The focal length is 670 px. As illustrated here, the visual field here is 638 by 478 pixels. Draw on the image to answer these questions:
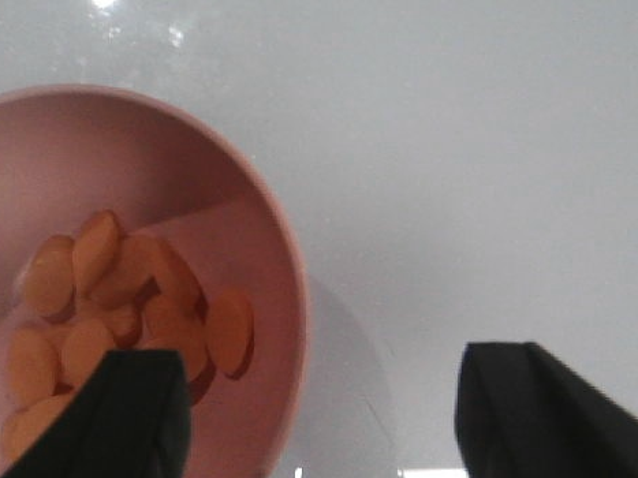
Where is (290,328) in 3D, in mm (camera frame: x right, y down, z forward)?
(-9, 27, 203)

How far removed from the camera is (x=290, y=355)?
200 mm

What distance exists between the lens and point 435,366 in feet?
0.768

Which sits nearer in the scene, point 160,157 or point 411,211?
point 160,157

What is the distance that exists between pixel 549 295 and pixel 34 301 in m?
0.177

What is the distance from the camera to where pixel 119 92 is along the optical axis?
191 millimetres

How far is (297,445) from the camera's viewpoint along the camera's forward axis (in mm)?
230

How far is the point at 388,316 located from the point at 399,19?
4.41 inches

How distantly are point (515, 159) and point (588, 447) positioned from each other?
0.566 ft

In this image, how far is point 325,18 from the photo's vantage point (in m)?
0.255

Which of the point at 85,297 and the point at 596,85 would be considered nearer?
the point at 85,297

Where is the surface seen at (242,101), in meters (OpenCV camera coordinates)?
(-0.029, -0.051, 0.250)

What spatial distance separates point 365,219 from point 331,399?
0.210ft

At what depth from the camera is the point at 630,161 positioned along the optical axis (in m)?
0.245

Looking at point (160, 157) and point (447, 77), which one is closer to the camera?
point (160, 157)

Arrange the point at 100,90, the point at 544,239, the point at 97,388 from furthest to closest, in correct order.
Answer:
the point at 544,239 → the point at 100,90 → the point at 97,388

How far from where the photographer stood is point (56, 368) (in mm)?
222

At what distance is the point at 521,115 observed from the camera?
0.812ft

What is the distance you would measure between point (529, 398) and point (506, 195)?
0.154 m

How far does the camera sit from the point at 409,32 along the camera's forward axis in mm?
253

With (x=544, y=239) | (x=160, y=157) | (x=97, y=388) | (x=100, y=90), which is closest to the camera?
(x=97, y=388)

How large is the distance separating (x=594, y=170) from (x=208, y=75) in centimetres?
14.6

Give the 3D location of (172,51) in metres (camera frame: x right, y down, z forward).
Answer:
(-0.056, -0.071, 0.253)
